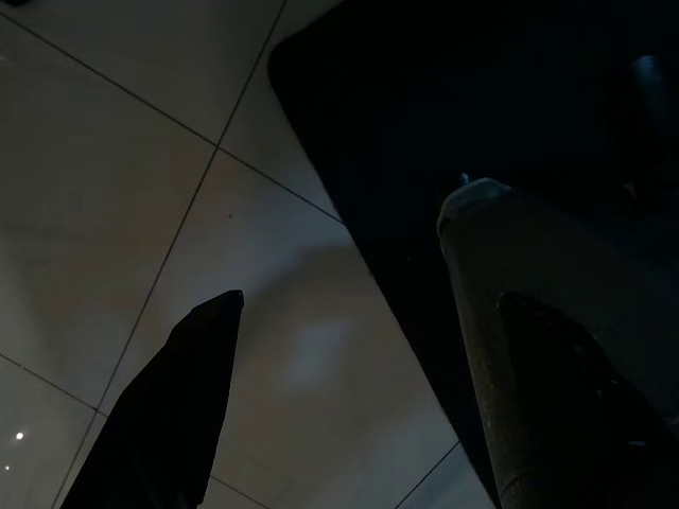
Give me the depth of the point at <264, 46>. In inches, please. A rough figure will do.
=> Somewhere near 20 in.
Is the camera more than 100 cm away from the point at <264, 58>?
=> No
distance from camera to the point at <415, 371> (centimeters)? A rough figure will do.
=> Somewhere near 65 cm.
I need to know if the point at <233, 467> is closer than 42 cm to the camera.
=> No
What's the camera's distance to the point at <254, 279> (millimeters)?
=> I'd estimate 618 mm.
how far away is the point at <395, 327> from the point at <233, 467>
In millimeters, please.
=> Around 438 mm.
